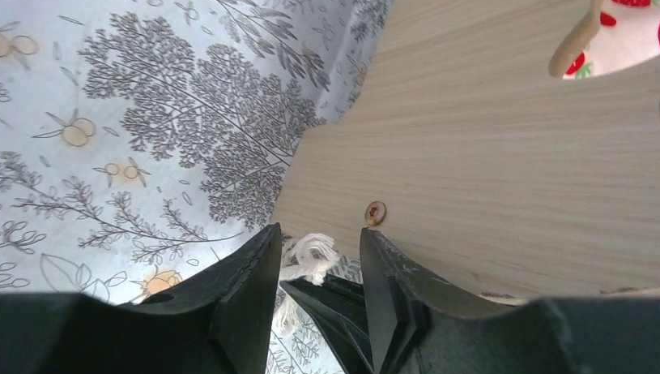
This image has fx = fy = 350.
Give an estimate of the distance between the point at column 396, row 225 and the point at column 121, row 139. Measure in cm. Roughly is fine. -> My estimate is 15cm.
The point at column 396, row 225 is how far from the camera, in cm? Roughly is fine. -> It's 15cm away.
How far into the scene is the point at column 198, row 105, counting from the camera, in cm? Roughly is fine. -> About 21cm.
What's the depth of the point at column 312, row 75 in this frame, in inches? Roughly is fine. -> The depth is 10in.
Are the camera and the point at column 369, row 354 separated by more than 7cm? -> Yes
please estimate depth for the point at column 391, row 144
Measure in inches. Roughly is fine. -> I'd estimate 7in.
